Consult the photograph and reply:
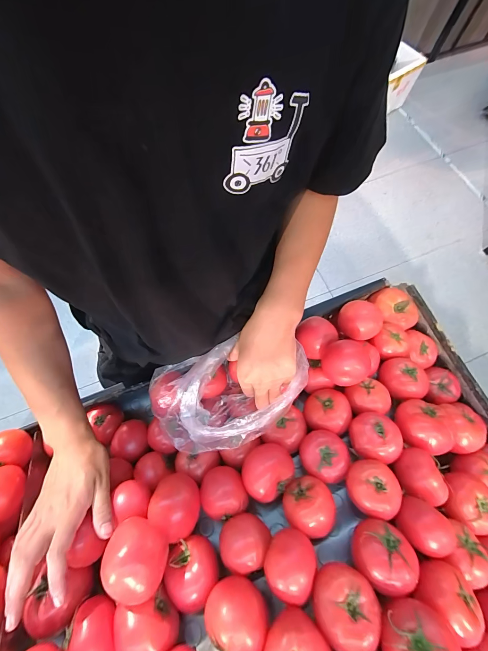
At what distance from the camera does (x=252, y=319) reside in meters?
0.39

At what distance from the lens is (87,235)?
214 millimetres

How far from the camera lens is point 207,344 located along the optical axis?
0.40m

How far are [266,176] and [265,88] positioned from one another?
0.07m

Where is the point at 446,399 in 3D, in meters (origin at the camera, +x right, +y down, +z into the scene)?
(0.361, 0.128, 0.547)

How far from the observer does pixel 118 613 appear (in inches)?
13.13

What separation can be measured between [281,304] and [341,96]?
0.22 metres

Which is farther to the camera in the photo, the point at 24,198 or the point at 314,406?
the point at 314,406

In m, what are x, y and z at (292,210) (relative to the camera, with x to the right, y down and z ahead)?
(0.067, -0.163, 0.391)

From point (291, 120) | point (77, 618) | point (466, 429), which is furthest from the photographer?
point (466, 429)

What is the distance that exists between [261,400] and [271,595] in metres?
0.22

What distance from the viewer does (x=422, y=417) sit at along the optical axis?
45.3 centimetres

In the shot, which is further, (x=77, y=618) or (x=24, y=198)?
(x=77, y=618)

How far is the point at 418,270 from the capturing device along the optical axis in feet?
5.60

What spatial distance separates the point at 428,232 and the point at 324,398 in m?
1.62

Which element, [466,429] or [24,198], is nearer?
[24,198]

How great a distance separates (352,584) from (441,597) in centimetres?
9.7

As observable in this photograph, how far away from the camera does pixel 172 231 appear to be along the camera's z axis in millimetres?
234

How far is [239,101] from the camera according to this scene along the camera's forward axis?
0.18 m

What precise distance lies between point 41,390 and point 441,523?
52.7cm

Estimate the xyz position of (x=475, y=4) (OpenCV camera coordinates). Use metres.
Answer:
(1.429, -1.988, 1.673)

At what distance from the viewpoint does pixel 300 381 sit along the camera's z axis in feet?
1.38

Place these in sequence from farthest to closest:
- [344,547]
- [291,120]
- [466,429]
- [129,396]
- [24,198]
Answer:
1. [129,396]
2. [466,429]
3. [344,547]
4. [291,120]
5. [24,198]
